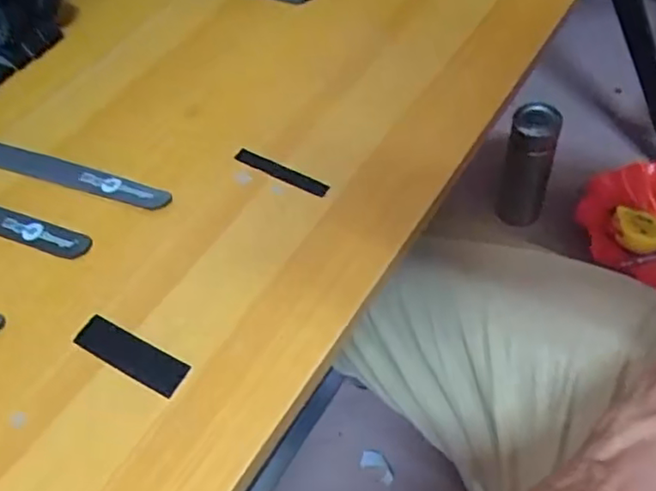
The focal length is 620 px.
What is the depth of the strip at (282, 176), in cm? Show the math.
Endpoints: (236, 153), (327, 192)
Real size ≈ 6.2 cm
Size in pixels = √((327 - 236)² + (192 - 153)²) = 99 px
Depth = focal length · real size / size in pixels = 620 · 6.2 / 99 = 38.8 cm
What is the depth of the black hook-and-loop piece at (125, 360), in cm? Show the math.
Endpoints: (83, 327), (181, 382)
Real size ≈ 5.9 cm
Size in pixels = √((181 - 83)² + (382 - 327)²) = 112 px
Depth = focal length · real size / size in pixels = 620 · 5.9 / 112 = 32.7 cm
